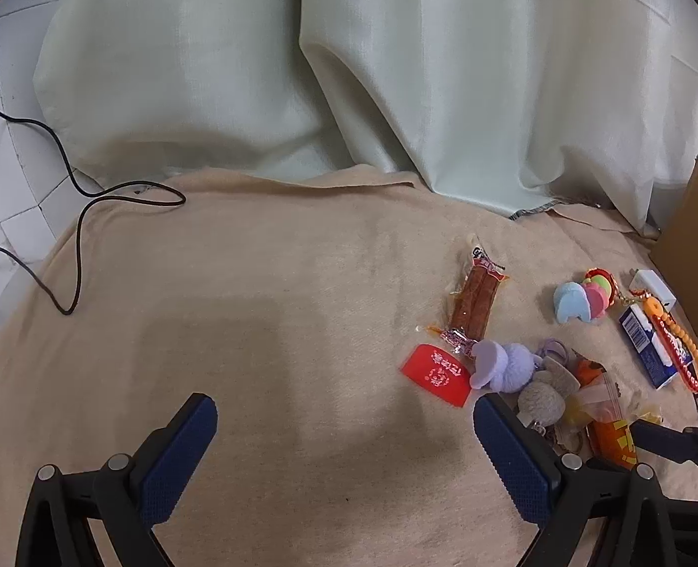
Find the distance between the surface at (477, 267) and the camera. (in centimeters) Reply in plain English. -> It's 21.1 centimeters away.
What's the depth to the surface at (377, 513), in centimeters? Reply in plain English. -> The camera is 11.1 centimeters from the surface at (377, 513).
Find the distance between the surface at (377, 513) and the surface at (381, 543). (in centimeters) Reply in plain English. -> Looks like 1.6 centimeters.
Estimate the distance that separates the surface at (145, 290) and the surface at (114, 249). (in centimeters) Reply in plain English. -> roughly 9.3 centimeters
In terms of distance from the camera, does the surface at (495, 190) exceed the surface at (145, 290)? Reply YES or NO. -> YES.
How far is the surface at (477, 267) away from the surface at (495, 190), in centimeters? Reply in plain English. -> 15.5 centimeters or so.
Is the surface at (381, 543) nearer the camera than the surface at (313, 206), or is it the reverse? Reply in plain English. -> It's the surface at (381, 543).
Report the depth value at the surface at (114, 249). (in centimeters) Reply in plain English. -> Around 24.3 centimeters.
